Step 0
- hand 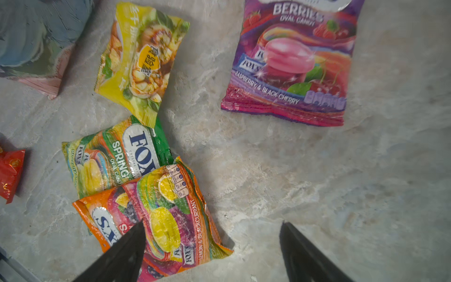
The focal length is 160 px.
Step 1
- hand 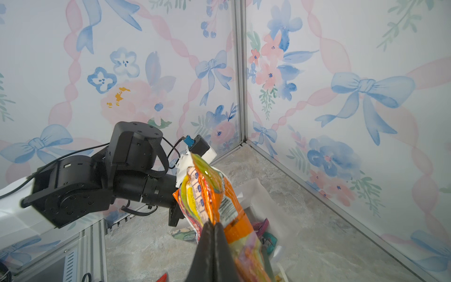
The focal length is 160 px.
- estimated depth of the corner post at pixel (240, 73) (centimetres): 65.6
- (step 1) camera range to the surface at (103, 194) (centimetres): 22.6
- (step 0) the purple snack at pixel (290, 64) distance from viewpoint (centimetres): 16.3
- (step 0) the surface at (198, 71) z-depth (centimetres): 21.9
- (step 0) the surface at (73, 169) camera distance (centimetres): 22.3
